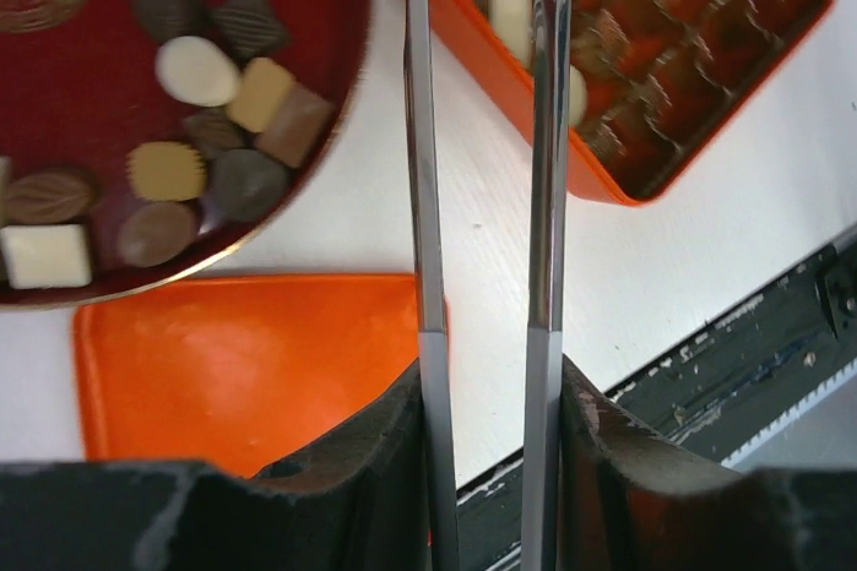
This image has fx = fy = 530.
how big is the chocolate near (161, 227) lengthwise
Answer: 1.5 inches.
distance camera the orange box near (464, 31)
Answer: 10.0 inches.
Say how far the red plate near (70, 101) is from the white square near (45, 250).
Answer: 2.7 inches.
